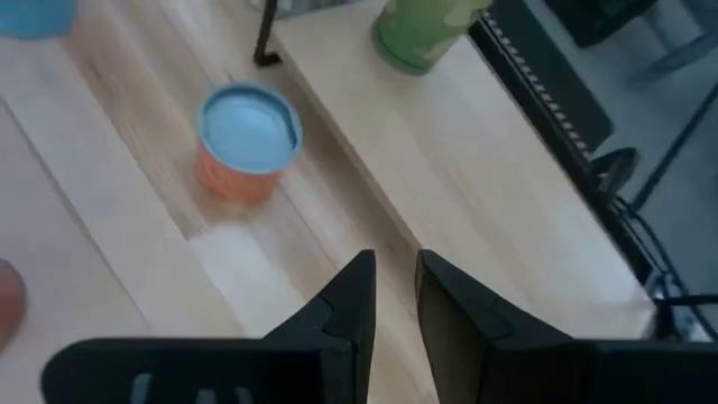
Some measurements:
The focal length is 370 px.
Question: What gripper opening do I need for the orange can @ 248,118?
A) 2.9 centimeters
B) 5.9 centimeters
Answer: B)

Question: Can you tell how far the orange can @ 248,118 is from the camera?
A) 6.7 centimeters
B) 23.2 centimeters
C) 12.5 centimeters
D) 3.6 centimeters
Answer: B)

